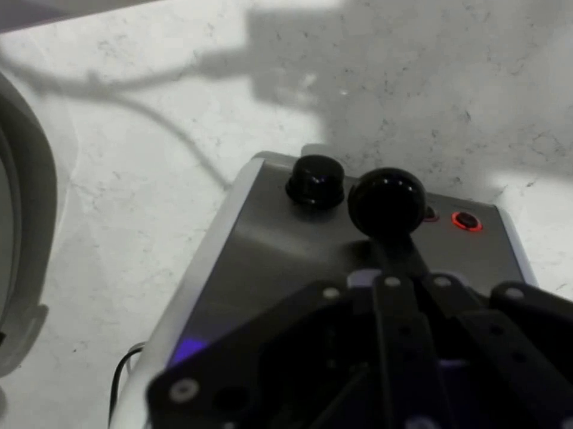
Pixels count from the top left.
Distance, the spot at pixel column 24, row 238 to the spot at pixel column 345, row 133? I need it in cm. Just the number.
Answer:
26
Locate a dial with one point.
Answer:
column 315, row 182
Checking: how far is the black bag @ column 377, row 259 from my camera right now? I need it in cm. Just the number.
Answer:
Not in view
